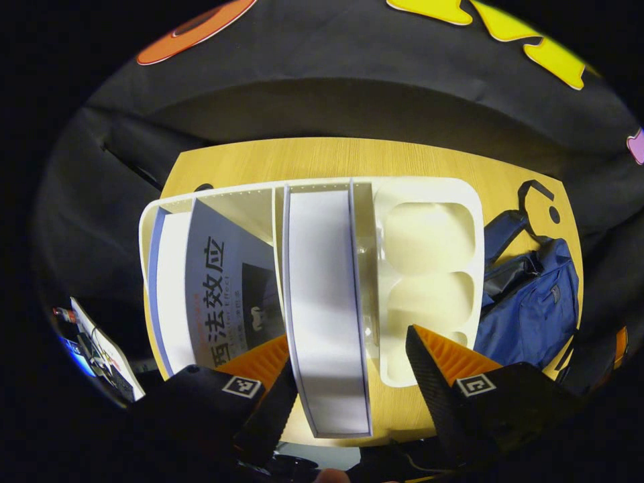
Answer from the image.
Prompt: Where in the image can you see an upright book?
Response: [325, 295]

